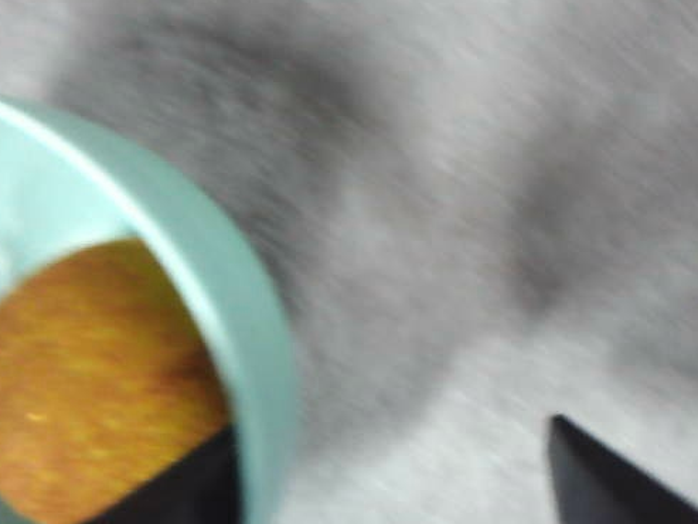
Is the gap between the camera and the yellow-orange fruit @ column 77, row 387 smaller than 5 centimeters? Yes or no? No.
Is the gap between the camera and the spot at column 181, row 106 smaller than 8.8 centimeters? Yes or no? No.
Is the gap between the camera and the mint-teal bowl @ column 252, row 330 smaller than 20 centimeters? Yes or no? Yes.
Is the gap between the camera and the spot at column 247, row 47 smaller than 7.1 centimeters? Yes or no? No.
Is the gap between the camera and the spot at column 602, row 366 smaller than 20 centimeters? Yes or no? Yes.
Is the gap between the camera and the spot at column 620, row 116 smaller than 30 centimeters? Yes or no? Yes.
